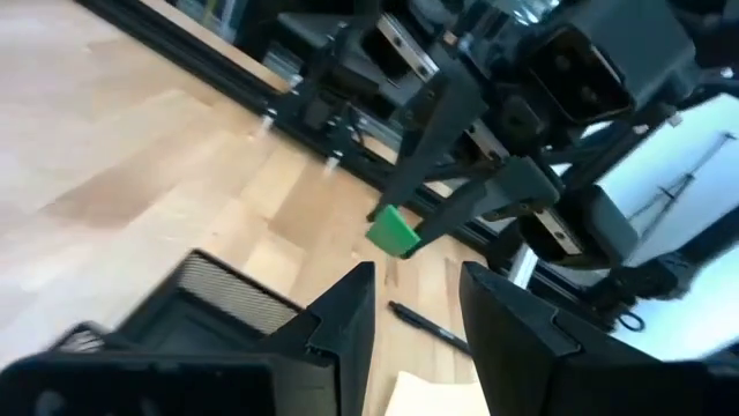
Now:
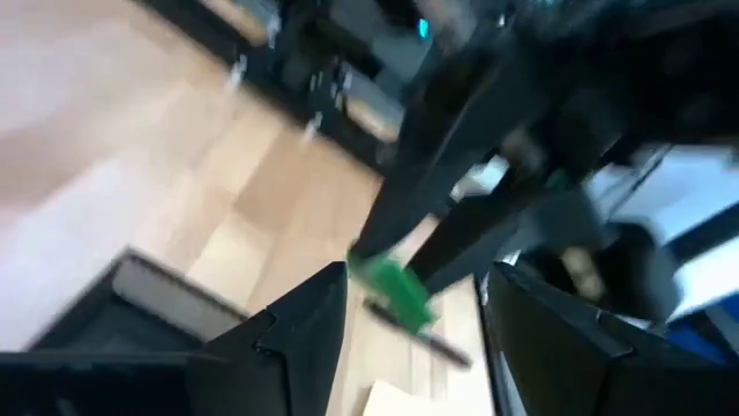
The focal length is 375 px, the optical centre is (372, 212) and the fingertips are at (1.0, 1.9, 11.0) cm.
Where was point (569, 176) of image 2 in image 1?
[520, 154]
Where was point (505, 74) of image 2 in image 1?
[456, 91]
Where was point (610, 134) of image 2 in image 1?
[540, 123]
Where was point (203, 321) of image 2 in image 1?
[254, 309]
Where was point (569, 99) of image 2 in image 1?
[506, 101]
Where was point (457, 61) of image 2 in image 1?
[424, 87]
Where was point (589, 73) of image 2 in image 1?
[517, 84]
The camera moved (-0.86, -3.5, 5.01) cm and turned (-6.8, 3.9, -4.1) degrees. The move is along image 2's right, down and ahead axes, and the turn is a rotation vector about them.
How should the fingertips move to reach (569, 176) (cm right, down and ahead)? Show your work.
Match in image 1: (520, 154)
Lens distortion: small
With the camera's turn undone = (520, 154) rotated by (6.8, -3.9, 4.1) degrees = (500, 119)
Parallax in x = 500 - 569 = -69 px
Pixels from centre = 500 - 372 = 128 px
Depth = (focal length * move right - pixels from centre * move ahead) / parallax = (375 * (-0.86) - 128 * 5.01) / (-69) = (-322.5 - 641.28) / (-69) = -963.78 / (-69) = 14.0 cm
Right of the camera = (x - centre x) * depth / focal length = (569 - 372) * 14.0 / 375 = 7.4 cm
Down from the camera = (y - centre y) * depth / focal length = (176 - 212) * 14.0 / 375 = -1.3 cm
From the fingertips = (right, down, depth) - fingertips = (7.4, -1.3, 14.0) - (1.0, 1.9, 11.0) = (6.4, -3.2, 3.0) cm
Is that point where the fingertips would close? no
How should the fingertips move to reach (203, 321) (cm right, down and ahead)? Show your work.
Match in image 1: (254, 309)
Lens distortion: small
With the camera's turn undone = (254, 309) rotated by (6.8, -3.9, 4.1) degrees = (223, 255)
Parallax in y = 255 - 321 = -66 px
Pixels from centre = 255 - 212 = 43 px
Depth = (focal length * move down - pixels from centre * move ahead) / parallax = (375 * (-3.5) - 43 * 5.01) / (-66) = (-1312.5 - 215.43) / (-66) = -1527.93 / (-66) = 23.2 cm
Right of the camera: about -10.6 cm
Down from the camera: about 6.9 cm
From the fingertips = (right, down, depth) - fingertips = (-10.6, 6.9, 23.2) - (1.0, 1.9, 11.0) = (-11.6, 5.0, 12.2) cm
Is that point where the fingertips would close? no
